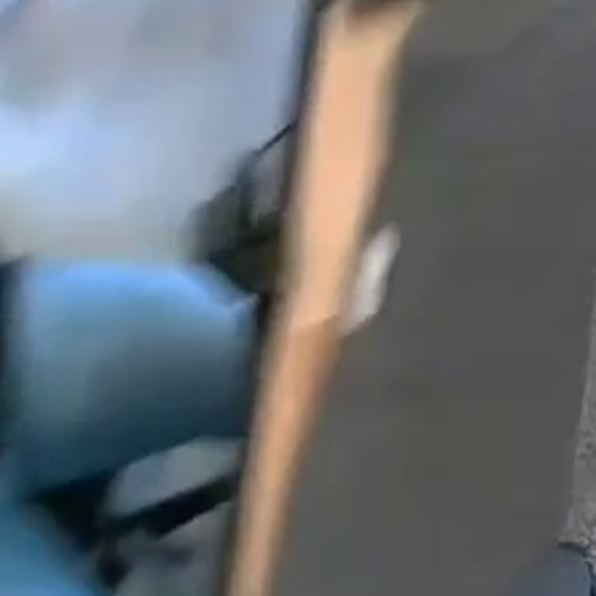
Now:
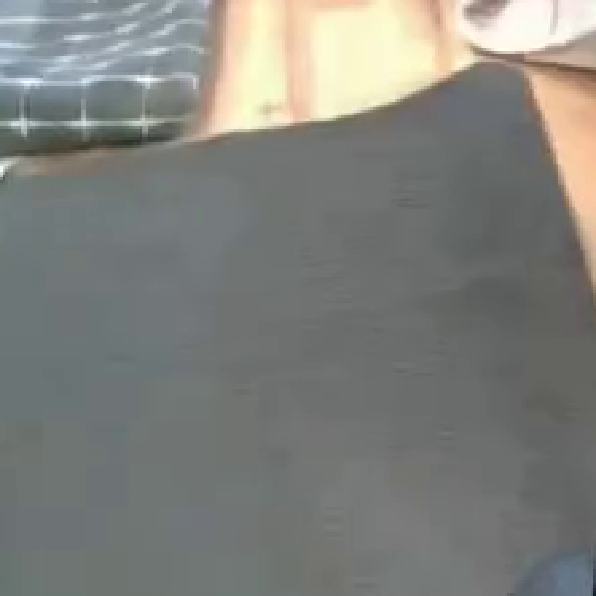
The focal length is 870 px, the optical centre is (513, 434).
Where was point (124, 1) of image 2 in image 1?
out of view
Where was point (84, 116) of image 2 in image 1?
out of view
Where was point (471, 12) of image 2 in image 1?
out of view
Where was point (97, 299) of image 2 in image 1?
[545, 123]
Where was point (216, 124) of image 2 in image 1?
out of view
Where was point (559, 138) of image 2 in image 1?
out of view
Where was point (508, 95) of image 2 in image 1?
out of view
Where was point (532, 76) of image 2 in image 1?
out of view
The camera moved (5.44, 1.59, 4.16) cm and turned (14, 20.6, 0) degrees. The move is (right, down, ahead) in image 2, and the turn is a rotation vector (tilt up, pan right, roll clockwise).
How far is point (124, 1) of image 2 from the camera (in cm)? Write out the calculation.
Match in image 1: out of view, so can't triangulate
Depth: about 59.1 cm
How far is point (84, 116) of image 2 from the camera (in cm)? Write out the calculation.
Match in image 1: out of view, so can't triangulate
Depth: about 51.1 cm
